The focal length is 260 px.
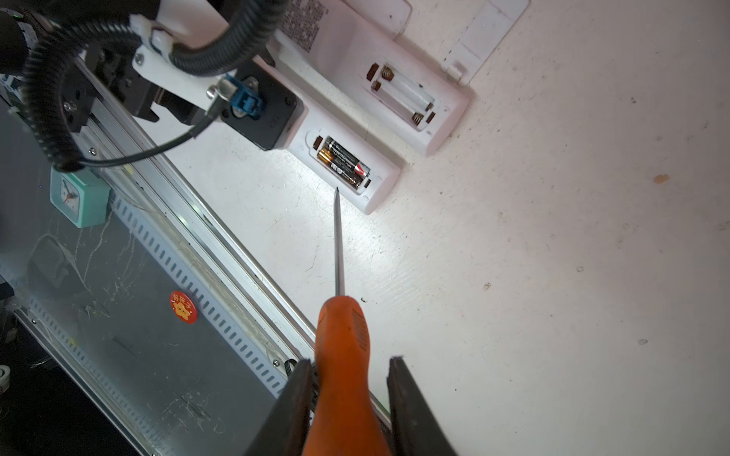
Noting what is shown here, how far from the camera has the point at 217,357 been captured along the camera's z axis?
1.233 feet

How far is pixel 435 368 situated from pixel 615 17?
302 millimetres

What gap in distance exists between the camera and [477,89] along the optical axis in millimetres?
196

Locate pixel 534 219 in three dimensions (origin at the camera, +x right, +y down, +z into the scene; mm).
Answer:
(150, -6, 209)

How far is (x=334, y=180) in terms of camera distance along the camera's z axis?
9.10 inches

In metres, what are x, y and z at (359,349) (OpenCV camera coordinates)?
(0.003, 0.041, 0.092)

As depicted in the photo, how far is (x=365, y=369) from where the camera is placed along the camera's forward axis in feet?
0.290

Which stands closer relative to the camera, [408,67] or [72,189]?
[408,67]

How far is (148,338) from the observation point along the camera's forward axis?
41.4 cm

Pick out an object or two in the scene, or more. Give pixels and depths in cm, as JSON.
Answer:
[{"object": "white battery cover", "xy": [485, 35], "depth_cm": 18.5}, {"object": "aluminium rail", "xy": [205, 220], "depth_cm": 31.7}, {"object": "orange-handled screwdriver", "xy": [341, 336], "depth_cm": 9.5}]

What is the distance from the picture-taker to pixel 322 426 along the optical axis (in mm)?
63

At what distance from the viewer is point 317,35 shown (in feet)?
0.662

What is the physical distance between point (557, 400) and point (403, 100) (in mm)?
298

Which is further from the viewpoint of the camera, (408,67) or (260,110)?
(408,67)

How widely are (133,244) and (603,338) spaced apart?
1.792ft

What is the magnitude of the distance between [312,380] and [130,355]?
1.776 ft

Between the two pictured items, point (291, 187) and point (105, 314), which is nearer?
point (291, 187)

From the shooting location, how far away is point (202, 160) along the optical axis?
0.291m
